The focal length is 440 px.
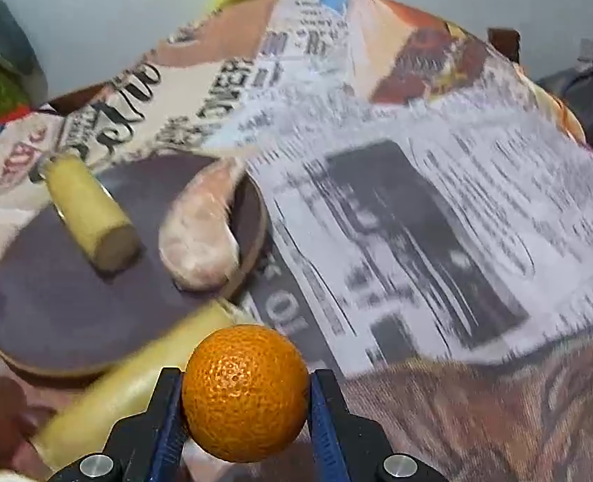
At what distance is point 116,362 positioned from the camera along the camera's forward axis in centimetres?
18.8

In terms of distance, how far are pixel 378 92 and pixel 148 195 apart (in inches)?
9.56

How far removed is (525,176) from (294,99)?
0.833 ft

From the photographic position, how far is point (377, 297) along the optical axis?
0.213 meters

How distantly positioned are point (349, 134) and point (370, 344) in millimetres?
199

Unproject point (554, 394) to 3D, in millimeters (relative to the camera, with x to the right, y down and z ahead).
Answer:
(124, 68, 174)

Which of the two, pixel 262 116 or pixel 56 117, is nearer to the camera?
pixel 262 116

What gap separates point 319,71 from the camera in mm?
505

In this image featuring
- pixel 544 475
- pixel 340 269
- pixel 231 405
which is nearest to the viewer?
pixel 231 405

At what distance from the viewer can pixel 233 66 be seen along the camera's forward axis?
0.529 meters

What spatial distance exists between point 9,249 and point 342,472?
297 millimetres

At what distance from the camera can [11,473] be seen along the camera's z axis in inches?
5.57

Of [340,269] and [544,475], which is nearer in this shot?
[544,475]

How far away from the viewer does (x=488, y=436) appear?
162mm

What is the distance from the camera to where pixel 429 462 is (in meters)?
0.152

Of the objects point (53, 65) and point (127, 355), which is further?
point (53, 65)

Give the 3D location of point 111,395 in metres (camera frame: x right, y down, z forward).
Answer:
(-0.072, 0.060, 0.155)

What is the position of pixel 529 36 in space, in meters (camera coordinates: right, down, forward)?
(0.866, -0.751, 1.328)

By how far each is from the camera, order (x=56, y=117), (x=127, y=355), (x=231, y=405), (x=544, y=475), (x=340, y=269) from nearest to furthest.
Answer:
(x=231, y=405) → (x=544, y=475) → (x=127, y=355) → (x=340, y=269) → (x=56, y=117)

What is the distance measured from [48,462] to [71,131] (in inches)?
16.97

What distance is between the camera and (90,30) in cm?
139.3

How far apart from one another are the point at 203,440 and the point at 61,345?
159 millimetres

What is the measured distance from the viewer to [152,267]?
0.253 m
